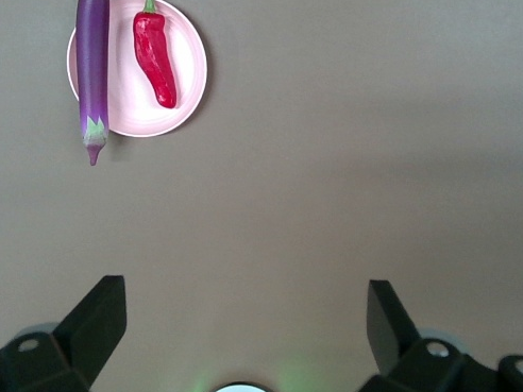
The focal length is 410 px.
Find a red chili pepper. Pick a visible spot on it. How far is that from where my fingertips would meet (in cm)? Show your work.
Where the fingertips would meet: at (247, 303), depth: about 16.4 cm
Red chili pepper: at (148, 21), depth: about 54.7 cm
Forward = object depth - fingertip depth = 54.7 - 16.4 = 38.3 cm
Right of the fingertips: about -15.6 cm
Down from the fingertips: about -23.1 cm
Total distance = sqrt(forward^2 + right^2 + down^2) = sqrt(38.3^2 + (-15.6)^2 + (-23.1)^2) = 47.4 cm
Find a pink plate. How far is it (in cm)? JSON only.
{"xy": [136, 114], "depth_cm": 60.6}
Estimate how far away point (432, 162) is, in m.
0.628
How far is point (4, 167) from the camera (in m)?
0.631
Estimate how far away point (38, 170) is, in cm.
63.2
